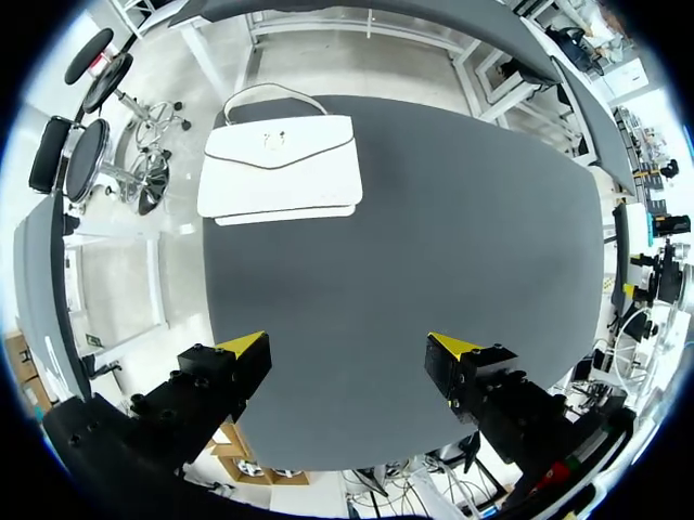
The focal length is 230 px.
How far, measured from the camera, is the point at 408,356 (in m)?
0.331

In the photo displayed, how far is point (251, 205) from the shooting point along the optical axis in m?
0.239

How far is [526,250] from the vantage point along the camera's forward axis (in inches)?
14.25

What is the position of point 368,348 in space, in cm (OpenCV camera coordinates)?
(3.2, 13.5, 32.3)

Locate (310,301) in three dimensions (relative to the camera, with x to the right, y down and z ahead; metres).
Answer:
(-0.050, 0.061, 0.312)

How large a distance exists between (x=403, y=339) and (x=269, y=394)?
0.232 m

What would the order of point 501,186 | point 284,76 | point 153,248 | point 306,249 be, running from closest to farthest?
point 306,249 < point 501,186 < point 153,248 < point 284,76

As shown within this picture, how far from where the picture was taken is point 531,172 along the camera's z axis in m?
0.368

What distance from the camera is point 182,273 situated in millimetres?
1008

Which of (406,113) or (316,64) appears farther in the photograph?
(316,64)

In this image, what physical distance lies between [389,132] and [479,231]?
223 mm

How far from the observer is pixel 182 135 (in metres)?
1.000

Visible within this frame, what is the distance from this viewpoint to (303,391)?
311 millimetres

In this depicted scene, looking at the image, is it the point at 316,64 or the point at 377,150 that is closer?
the point at 377,150

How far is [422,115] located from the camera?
0.333 metres

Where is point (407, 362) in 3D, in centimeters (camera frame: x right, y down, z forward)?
(9.6, 16.7, 33.1)

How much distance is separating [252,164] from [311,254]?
5.64 inches

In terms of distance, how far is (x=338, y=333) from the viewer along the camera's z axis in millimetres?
317

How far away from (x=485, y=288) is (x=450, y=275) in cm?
8.2

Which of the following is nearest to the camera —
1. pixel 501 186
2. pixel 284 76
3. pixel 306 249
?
pixel 306 249

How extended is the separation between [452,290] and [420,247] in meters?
0.092

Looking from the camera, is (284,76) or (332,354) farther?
(284,76)

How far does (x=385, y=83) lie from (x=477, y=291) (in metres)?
1.395
